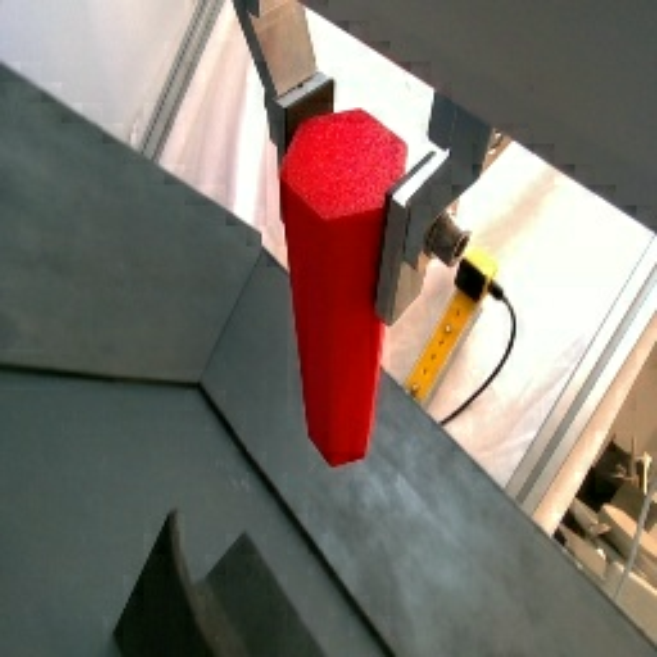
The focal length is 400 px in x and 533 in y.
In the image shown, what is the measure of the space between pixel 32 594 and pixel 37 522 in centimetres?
4.4

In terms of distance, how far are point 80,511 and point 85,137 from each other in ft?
0.96

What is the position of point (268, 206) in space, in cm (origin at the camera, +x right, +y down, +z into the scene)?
(-10.4, -18.5, 79.5)

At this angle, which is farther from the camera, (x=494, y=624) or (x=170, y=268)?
(x=170, y=268)

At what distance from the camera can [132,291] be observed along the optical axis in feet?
1.50

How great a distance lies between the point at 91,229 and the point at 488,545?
19.76 inches

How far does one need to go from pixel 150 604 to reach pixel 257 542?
168 mm

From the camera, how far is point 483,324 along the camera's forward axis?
608 millimetres

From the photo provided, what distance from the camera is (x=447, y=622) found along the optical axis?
0.40m

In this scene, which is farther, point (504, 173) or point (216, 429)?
point (504, 173)

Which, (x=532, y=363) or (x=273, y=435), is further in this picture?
(x=532, y=363)

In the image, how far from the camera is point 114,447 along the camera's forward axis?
14.34 inches

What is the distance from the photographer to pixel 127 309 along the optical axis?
44.7cm

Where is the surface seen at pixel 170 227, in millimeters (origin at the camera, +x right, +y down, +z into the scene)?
(-192, -100, 512)

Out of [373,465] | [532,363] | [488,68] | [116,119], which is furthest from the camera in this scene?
[116,119]

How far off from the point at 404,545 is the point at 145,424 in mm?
294

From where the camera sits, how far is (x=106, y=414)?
1.281 ft

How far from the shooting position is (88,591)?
0.844ft

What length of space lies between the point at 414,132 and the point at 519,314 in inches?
13.12

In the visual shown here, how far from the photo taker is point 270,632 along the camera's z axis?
0.30m

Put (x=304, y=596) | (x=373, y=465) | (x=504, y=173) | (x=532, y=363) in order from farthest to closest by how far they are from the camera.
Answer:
(x=504, y=173)
(x=532, y=363)
(x=373, y=465)
(x=304, y=596)

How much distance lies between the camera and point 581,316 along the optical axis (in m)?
0.55

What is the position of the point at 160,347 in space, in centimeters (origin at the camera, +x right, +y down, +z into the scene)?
(-19.3, 1.5, 48.3)
